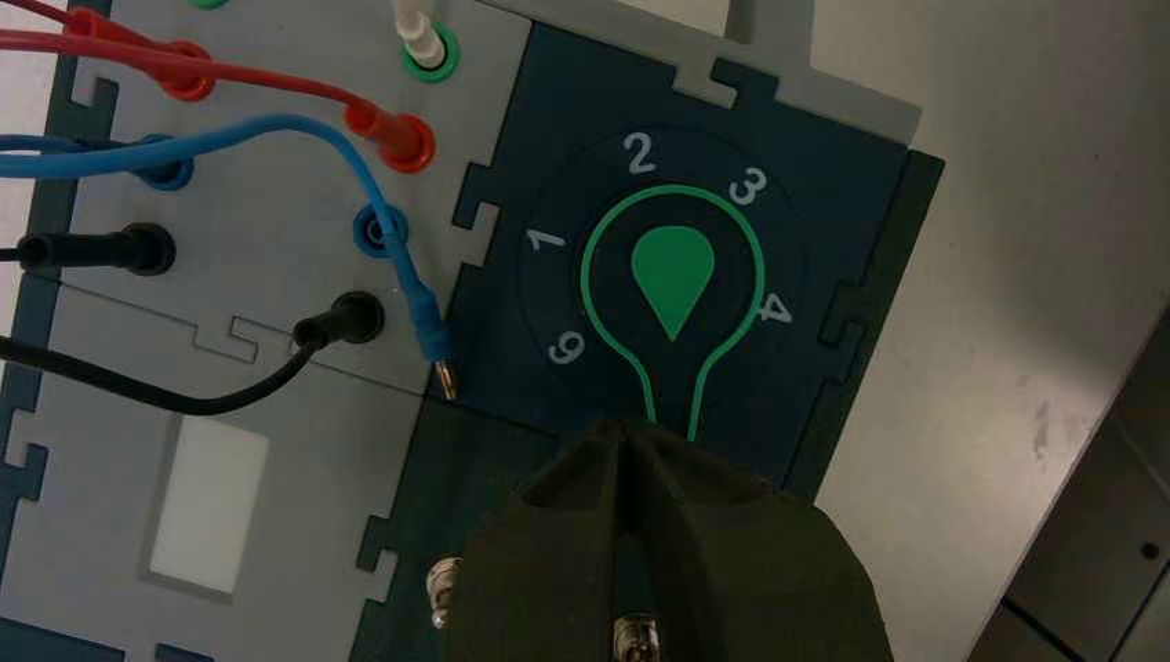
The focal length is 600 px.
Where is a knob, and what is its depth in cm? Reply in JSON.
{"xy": [672, 283], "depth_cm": 13.4}
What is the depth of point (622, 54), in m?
0.146
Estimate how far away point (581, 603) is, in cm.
7.0
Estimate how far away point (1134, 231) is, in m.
0.239
